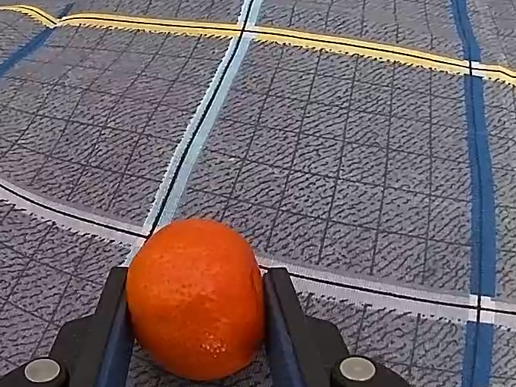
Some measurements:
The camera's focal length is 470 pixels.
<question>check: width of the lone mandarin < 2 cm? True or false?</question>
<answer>false</answer>
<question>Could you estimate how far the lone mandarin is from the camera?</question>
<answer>Around 9.7 cm.</answer>
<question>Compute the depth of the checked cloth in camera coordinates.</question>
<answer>15.5 cm, roughly.</answer>
